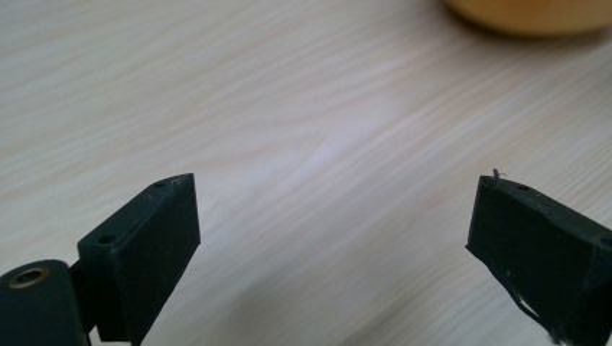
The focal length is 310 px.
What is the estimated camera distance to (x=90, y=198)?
0.143m

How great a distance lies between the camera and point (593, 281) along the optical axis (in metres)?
0.060

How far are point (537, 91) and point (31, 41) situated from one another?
313mm

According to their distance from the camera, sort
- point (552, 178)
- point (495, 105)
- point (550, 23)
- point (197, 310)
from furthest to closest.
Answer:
point (550, 23) → point (495, 105) → point (552, 178) → point (197, 310)

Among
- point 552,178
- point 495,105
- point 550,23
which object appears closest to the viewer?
point 552,178

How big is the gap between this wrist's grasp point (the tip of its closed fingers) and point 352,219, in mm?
26

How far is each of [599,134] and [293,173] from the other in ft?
0.498

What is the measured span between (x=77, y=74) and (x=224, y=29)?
9.3 centimetres

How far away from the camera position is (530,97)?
0.167 meters

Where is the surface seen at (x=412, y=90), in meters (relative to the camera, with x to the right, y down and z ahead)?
(0.059, -0.046, 0.173)

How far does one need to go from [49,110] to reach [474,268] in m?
0.226

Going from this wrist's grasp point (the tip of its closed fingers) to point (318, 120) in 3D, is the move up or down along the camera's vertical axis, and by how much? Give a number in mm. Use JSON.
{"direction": "up", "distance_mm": 35}

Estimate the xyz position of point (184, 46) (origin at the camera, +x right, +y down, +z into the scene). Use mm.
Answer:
(-78, -80, 198)

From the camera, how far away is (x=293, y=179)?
14.5cm

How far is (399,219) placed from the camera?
0.134 metres

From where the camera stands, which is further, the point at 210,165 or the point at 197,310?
the point at 210,165

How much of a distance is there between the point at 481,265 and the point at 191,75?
177 millimetres

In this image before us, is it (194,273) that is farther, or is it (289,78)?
(289,78)

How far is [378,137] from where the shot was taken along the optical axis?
15.6cm

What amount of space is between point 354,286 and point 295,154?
0.066 metres

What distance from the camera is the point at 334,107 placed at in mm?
167

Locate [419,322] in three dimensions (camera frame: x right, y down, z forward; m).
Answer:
(0.041, 0.054, 0.113)

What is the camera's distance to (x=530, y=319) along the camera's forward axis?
0.112m

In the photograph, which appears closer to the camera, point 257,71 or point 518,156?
point 518,156

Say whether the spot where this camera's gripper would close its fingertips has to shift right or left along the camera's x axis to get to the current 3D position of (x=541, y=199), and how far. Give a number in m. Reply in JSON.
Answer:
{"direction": "right", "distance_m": 0.048}

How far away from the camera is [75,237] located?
0.133m

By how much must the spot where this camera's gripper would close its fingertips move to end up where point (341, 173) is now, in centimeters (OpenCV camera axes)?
(0.7, -0.7, 3.3)
